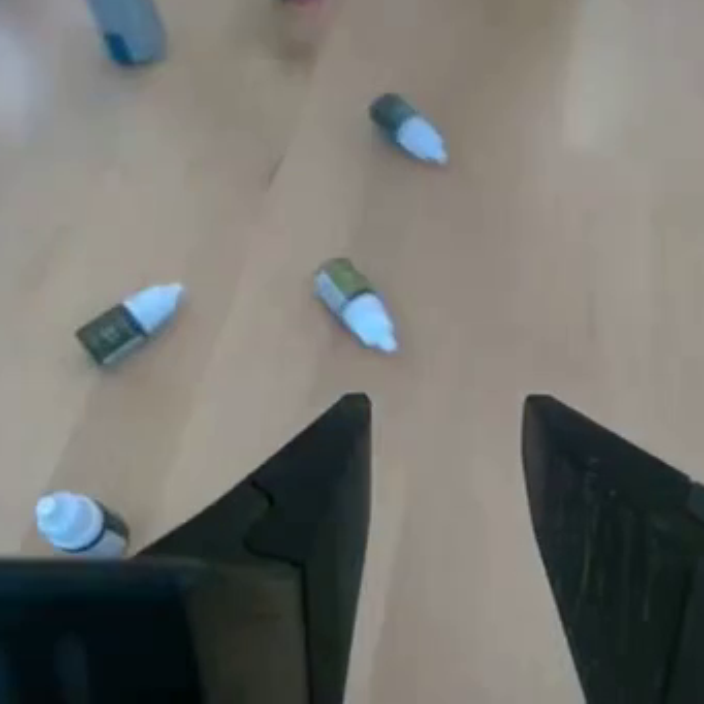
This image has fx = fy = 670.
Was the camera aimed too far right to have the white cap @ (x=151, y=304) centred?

yes

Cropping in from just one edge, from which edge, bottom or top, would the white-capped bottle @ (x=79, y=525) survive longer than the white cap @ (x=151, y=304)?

top

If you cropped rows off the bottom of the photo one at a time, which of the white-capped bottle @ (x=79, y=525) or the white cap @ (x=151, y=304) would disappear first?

the white-capped bottle

